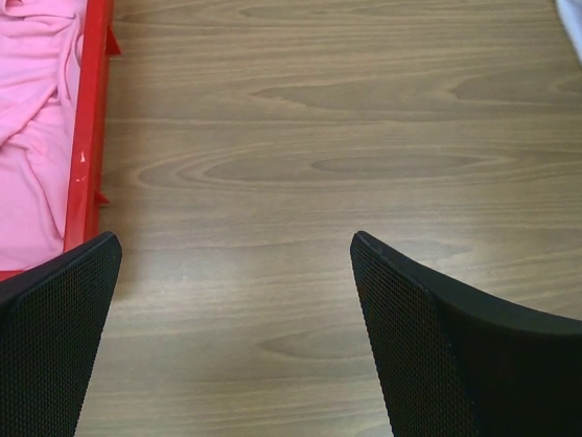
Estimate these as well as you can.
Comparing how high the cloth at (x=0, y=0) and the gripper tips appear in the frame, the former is higher.
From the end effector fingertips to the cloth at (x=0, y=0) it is 378 mm.
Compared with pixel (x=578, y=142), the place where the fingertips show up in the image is lower.
